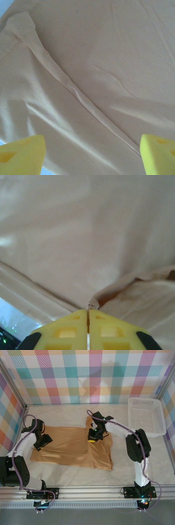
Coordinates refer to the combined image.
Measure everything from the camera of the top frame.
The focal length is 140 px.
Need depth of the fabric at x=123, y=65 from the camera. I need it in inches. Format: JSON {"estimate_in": 6.6}
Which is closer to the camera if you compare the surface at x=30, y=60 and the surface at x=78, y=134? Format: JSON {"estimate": "surface at x=30, y=60"}
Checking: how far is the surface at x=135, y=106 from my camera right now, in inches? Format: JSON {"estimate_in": 7.2}
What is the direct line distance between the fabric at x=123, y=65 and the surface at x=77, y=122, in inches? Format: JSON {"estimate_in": 3.5}
